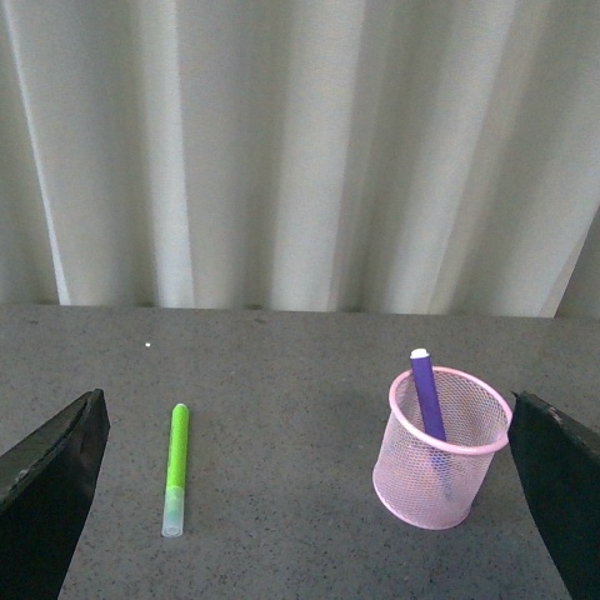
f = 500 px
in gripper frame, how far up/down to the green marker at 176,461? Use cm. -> It's 25.6 centimetres down.
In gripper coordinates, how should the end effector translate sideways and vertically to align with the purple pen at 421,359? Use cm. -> The gripper should go 11.9 centimetres right and 16.0 centimetres down.
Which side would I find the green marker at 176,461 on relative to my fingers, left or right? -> left
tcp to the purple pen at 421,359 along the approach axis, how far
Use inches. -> 9.4 inches along the approach axis.
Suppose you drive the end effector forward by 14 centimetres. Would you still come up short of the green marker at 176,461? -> Yep.
